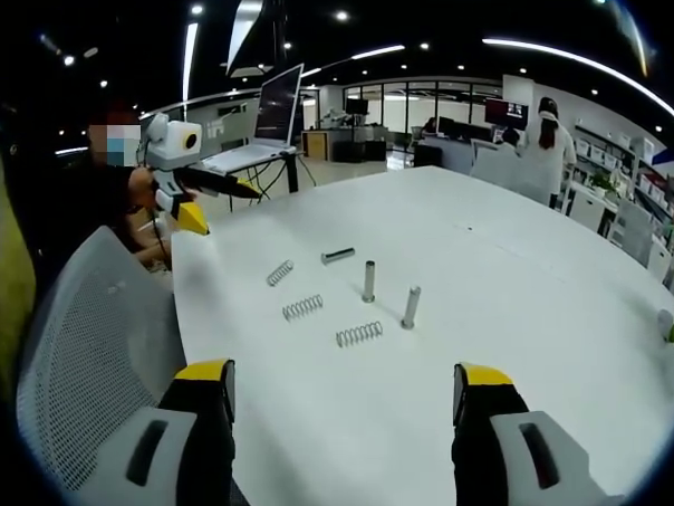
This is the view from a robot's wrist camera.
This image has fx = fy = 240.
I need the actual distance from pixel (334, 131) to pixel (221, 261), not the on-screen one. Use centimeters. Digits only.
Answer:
474.3
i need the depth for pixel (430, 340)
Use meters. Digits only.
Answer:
0.247
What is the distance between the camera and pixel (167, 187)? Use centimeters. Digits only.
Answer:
22.7
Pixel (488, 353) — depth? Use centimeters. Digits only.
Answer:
21.9
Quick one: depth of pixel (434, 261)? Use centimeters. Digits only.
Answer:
38.1
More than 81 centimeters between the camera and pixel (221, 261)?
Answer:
No.
